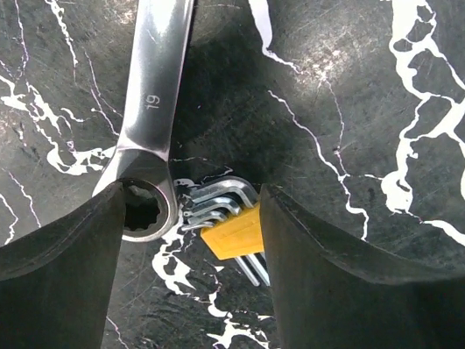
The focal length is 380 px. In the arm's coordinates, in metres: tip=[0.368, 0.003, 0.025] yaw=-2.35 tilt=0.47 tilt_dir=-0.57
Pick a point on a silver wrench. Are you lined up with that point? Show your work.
Silver wrench: at (137, 167)
Going straight down, the gripper lands at: (193, 177)
Gap right in the image ≈ -0.021 m
Gap up in the image ≈ 0.009 m
Image right, in the arm's axes = (cos(yaw), sin(yaw)) = (cos(-2.35), sin(-2.35)) = (-0.703, -0.711)
Image up, in the arm's axes = (-sin(yaw), cos(yaw)) = (0.711, -0.703)
Move = gap right × image right + gap up × image up = -0.021 × (-0.703, -0.711) + 0.009 × (0.711, -0.703) = (0.021, 0.009) m
Goal = tip + move = (0.368, 0.003) + (0.021, 0.009) = (0.389, 0.012) m
Length of the move = √(0.021² + 0.009²) = 0.023 m
Lined up (within 0.02 m)? 0.023 ≥ 0.02, so no
